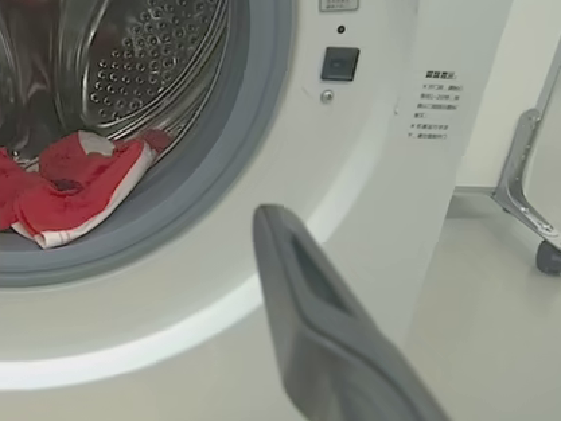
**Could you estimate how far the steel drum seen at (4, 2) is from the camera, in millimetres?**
605mm

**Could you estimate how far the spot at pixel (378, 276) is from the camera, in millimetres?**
482mm

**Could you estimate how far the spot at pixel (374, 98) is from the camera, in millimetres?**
421mm

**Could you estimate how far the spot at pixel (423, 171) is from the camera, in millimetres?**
445mm

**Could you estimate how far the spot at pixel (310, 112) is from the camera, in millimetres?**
417mm

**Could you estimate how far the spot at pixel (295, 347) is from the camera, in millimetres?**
84mm

